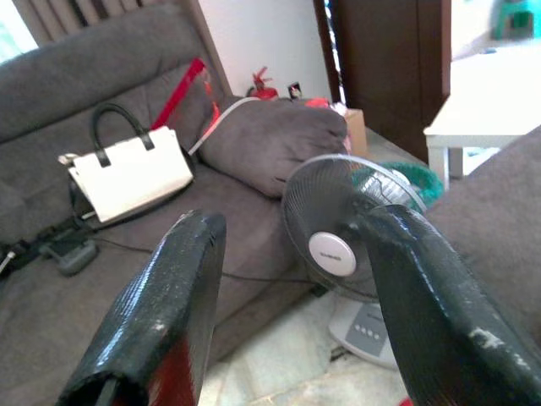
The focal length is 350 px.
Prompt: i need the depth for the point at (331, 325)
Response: 957 mm.

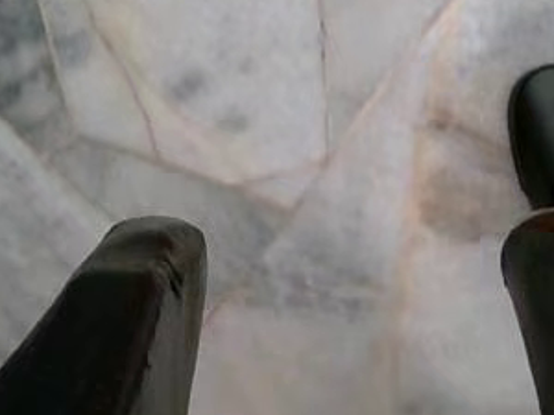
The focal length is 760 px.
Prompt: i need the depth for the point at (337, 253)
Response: 644 mm.

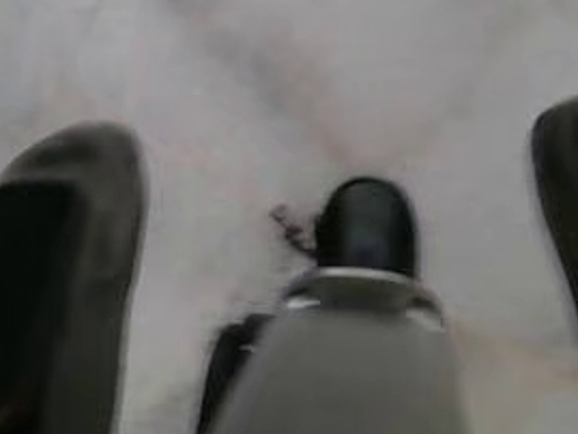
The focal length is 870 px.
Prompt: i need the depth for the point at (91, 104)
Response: 654 mm.

